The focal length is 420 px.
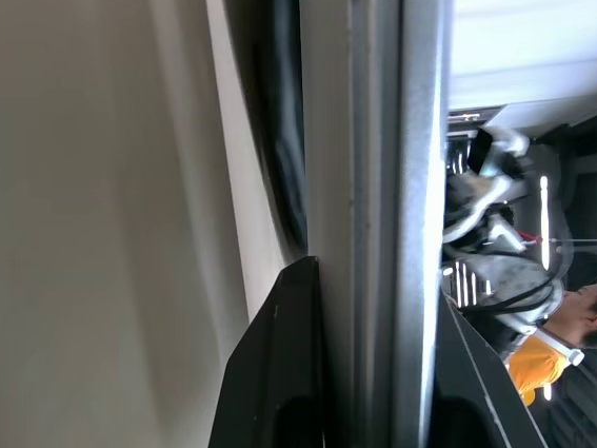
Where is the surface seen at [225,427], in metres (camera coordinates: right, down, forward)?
(-0.010, 0.029, 0.058)

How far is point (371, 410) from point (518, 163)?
34.3cm

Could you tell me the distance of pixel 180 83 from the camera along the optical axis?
194 mm

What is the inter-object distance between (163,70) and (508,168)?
0.943ft

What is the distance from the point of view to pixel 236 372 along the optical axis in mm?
64

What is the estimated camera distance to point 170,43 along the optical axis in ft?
0.616

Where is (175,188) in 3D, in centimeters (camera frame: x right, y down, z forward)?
(-5.3, -1.5, 18.0)

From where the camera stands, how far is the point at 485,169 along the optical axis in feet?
1.147

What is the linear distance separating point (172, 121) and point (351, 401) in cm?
15.7

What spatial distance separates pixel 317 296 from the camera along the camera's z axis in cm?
7.3

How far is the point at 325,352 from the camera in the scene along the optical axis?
0.221ft

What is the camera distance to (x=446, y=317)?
7.1cm

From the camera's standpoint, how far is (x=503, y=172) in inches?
13.63

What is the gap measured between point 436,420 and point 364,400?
0.012m

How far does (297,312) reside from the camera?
7.0cm

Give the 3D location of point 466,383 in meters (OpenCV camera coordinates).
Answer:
(0.025, 0.024, 0.061)

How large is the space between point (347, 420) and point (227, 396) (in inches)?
0.72
